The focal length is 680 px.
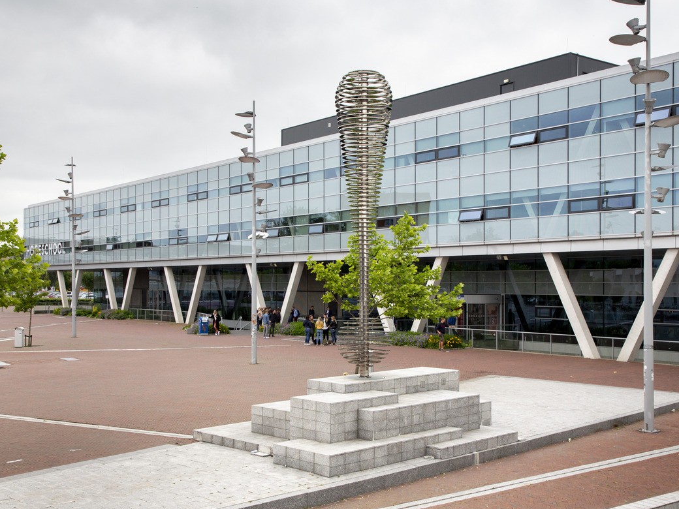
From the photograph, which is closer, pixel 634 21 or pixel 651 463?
pixel 651 463

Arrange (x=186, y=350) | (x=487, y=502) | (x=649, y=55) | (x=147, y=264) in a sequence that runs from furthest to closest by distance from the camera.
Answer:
(x=147, y=264) → (x=186, y=350) → (x=649, y=55) → (x=487, y=502)

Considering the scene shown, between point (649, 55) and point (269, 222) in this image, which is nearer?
point (649, 55)

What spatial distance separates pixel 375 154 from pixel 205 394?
8.44 metres

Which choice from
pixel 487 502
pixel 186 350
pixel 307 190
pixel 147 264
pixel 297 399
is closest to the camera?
pixel 487 502

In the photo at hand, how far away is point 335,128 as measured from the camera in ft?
167

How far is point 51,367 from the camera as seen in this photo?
2428 centimetres

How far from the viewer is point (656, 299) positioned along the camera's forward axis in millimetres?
25488

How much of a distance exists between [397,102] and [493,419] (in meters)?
37.3

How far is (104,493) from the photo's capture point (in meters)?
8.94

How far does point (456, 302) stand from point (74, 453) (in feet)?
71.7

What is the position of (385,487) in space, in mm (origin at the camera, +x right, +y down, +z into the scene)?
(674, 3423, 10007)

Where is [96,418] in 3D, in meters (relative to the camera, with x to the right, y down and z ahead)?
(-5.26, 3.56, 14.66)

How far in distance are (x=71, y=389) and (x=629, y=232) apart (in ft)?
67.5

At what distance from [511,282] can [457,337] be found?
556cm

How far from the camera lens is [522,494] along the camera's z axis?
9.57m

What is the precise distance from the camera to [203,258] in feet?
166

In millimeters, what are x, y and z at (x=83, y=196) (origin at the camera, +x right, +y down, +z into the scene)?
(-25318, -5773, 66719)

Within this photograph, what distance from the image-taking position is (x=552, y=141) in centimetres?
2919

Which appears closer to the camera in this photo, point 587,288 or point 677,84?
point 677,84

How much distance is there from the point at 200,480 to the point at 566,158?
23415mm

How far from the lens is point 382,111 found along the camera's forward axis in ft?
43.1

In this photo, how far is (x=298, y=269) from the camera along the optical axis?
42.4 metres
